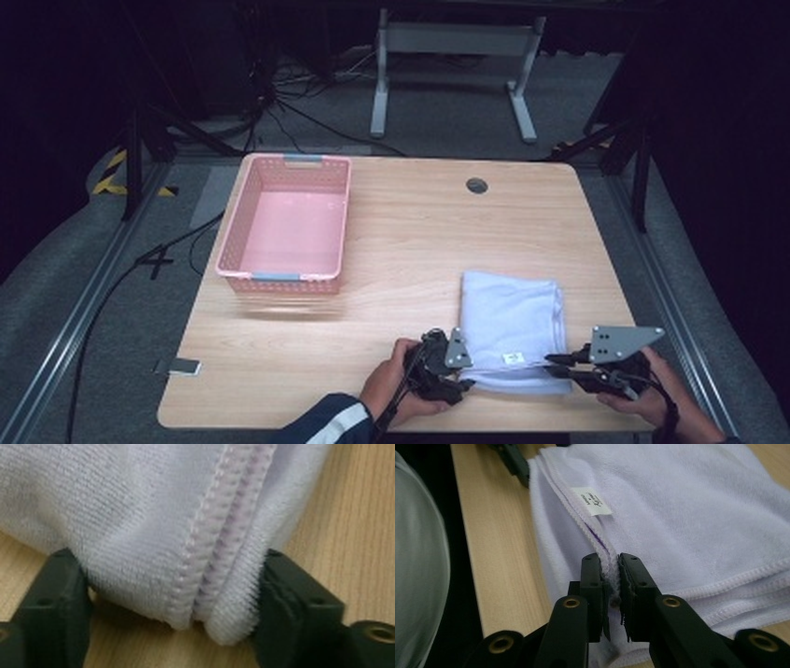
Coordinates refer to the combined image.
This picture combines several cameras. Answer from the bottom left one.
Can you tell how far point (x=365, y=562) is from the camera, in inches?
5.1 inches from the camera.

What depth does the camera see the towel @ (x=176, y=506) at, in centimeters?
Somewhere near 8.7 centimeters.

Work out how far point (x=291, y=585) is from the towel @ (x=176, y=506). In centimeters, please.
My estimate is 3.1 centimeters.

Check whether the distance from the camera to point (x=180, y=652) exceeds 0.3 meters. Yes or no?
No.

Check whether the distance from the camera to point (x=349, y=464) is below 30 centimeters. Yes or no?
Yes.

